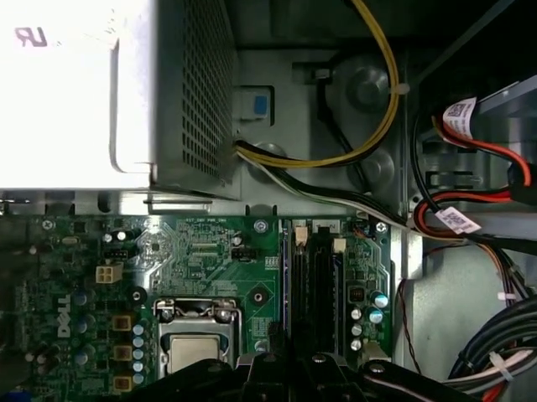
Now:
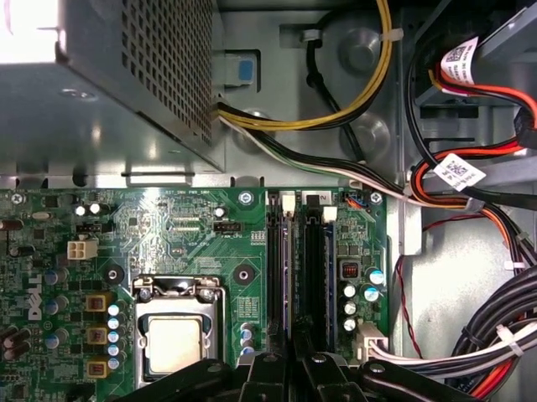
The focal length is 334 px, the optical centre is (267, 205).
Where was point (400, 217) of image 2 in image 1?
[403, 243]
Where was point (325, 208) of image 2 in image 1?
[335, 240]
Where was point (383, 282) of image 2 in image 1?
[386, 305]
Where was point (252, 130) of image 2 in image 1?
[269, 166]
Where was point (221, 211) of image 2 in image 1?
[238, 240]
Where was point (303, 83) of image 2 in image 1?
[314, 117]
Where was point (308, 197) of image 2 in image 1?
[319, 229]
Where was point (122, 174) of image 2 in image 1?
[145, 202]
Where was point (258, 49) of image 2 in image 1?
[272, 86]
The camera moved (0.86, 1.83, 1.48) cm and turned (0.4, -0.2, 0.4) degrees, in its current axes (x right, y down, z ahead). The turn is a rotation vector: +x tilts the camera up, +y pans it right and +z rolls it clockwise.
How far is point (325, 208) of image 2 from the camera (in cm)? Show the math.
Same point in image 1: (335, 240)
Lens distortion: small
Corrected for the turn = (335, 240) rotated by (-0.4, 0.2, -0.4) degrees = (337, 242)
Shift in y = 242 - 208 = 34 px
Pixels from centre = 242 - 205 = 37 px
Depth = (focal length * move down - pixels from centre * move ahead) / shift = (334 * 1.83 - 37 * 1.48) / 34 = (611.22 - 54.76) / 34 = 556.46 / 34 = 16.4 cm
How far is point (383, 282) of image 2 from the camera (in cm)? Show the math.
Same point in image 1: (386, 305)
Lens distortion: small
Corrected for the turn = (386, 305) rotated by (-0.4, 0.2, -0.4) degrees = (388, 307)
Shift in y = 307 - 282 = 25 px
Pixels from centre = 307 - 205 = 102 px
Depth = (focal length * move down - pixels from centre * move ahead) / shift = (334 * 1.83 - 102 * 1.48) / 25 = (611.22 - 150.96) / 25 = 460.26 / 25 = 18.4 cm
